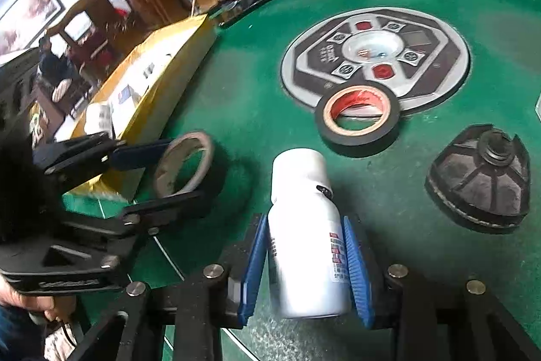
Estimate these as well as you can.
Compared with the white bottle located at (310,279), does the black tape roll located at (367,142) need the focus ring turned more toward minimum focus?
No

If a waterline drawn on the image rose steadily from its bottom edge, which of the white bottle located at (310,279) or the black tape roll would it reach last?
The black tape roll

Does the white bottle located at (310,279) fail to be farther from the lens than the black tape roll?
Yes

